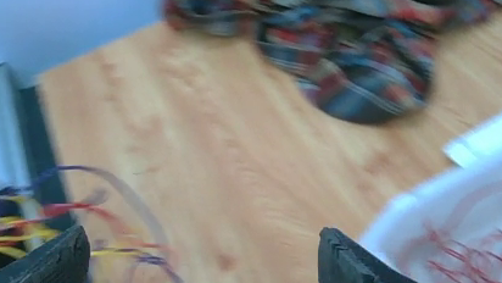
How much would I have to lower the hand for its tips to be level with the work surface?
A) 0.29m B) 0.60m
A
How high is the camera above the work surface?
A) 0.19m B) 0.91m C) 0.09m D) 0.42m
D
